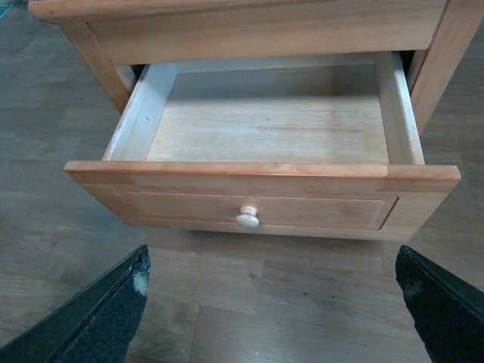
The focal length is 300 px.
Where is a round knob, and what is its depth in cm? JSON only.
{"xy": [247, 219], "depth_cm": 31.4}
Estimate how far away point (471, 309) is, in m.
0.070
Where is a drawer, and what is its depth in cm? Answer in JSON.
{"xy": [305, 140], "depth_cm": 41.1}
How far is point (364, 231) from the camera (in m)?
0.341
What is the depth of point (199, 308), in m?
0.607
